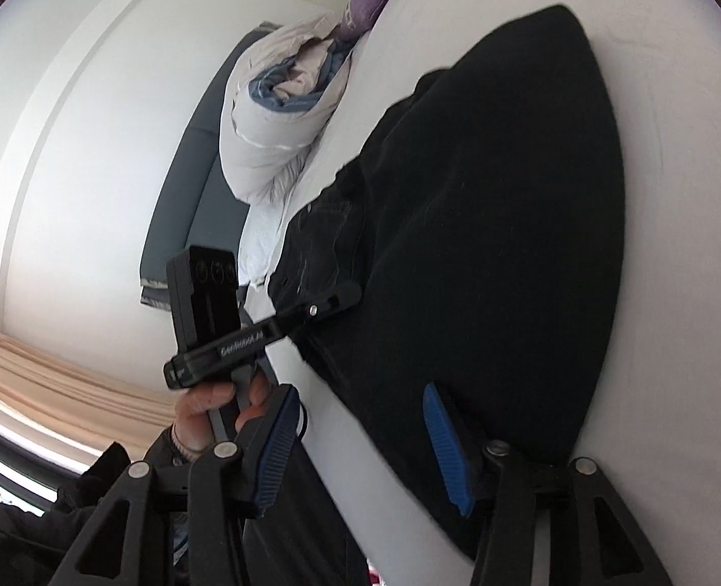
<question>which one is more distant the surface at column 562, row 402 or the surface at column 206, row 201</question>
<answer>The surface at column 206, row 201 sits farther back.</answer>
<question>Find the real distance, not the image one, between the surface at column 409, row 59 and the surface at column 601, row 356. No need to be exact.</question>
<answer>About 47 centimetres apart.</answer>
<question>Depth estimate for the surface at column 157, row 103, please. No need to be exact.</question>
<answer>Roughly 141 centimetres.</answer>
<question>Range to the surface at column 207, row 231? No need to be exact.</question>
<answer>Around 151 centimetres.</answer>
<question>From the viewpoint of this shot, is the surface at column 409, row 59 under 20 centimetres away?</question>
<answer>Nope</answer>
